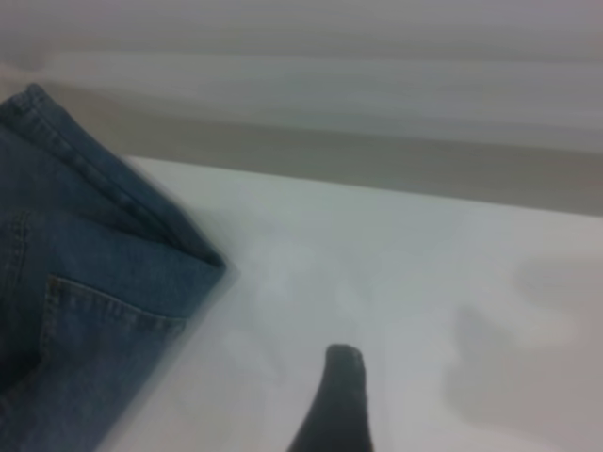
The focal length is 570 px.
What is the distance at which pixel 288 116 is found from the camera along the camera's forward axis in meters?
0.467

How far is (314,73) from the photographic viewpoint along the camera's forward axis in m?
0.450

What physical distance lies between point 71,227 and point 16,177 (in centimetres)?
7.8

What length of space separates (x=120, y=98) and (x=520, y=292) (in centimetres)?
36.7

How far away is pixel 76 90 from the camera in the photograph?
0.525 m

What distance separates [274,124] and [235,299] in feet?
0.484

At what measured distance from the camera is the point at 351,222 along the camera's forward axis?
41.8cm

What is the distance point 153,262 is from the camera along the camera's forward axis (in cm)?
44.8

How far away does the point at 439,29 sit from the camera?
0.395m

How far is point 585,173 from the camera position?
1.316 feet

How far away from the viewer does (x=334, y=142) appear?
0.454m

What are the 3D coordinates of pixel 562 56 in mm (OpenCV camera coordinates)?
(175, -116, 382)

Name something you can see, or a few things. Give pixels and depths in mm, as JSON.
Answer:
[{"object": "pants", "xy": [86, 330], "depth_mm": 439}, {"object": "bare table", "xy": [396, 265], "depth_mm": 404}, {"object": "grey wall strip", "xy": [377, 160], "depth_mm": 441}]

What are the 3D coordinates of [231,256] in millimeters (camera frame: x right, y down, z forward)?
(-50, 20, 438)

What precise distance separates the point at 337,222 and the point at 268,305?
80 mm
